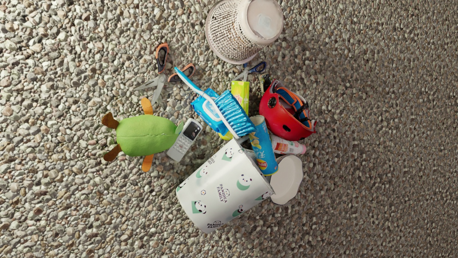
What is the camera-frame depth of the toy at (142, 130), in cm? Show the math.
Edge pixels: (101, 122), (183, 122)
Physical span across the line of sight ≈ 24.8 cm
Span in the image = 183 − 101 = 82 px
Focal length ≈ 330 px
Depth = focal length × physical span ÷ span in the image = 330 × 24.8 ÷ 82 = 99.8 cm
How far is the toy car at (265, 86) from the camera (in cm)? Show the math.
Edge pixels: (261, 74), (263, 93)
Physical span across the line of sight ≈ 7.3 cm
Span in the image = √((263 − 261)² + (93 − 74)²) = 19 px
Depth = focal length × physical span ÷ span in the image = 330 × 7.3 ÷ 19 = 126.8 cm
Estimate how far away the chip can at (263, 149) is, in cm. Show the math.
Edge pixels: (253, 116), (271, 175)
Physical span across the line of sight ≈ 21.5 cm
Span in the image = √((271 − 253)² + (175 − 116)²) = 62 px
Depth = focal length × physical span ÷ span in the image = 330 × 21.5 ÷ 62 = 114.4 cm
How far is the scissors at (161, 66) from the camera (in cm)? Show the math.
Edge pixels: (168, 46), (134, 90)
Physical span across the line of sight ≈ 17.7 cm
Span in the image = √((168 − 134)² + (90 − 46)²) = 56 px
Depth = focal length × physical span ÷ span in the image = 330 × 17.7 ÷ 56 = 104.3 cm
